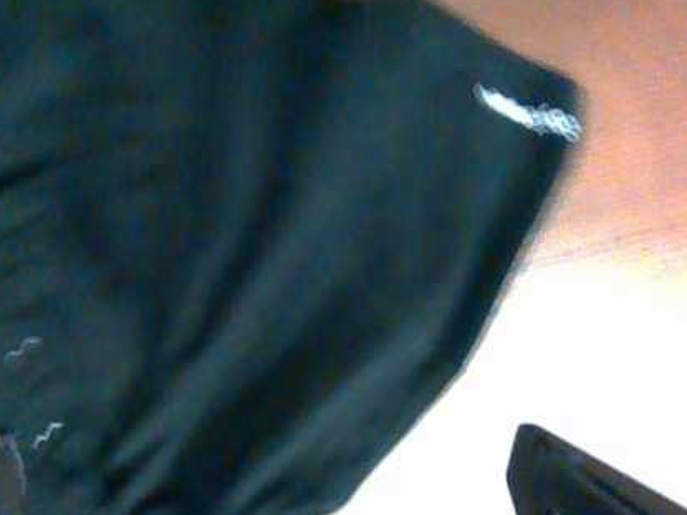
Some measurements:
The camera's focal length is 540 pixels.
Q: Please report the distance between the fingertips and the garment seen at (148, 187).
A: Close to 178 millimeters.
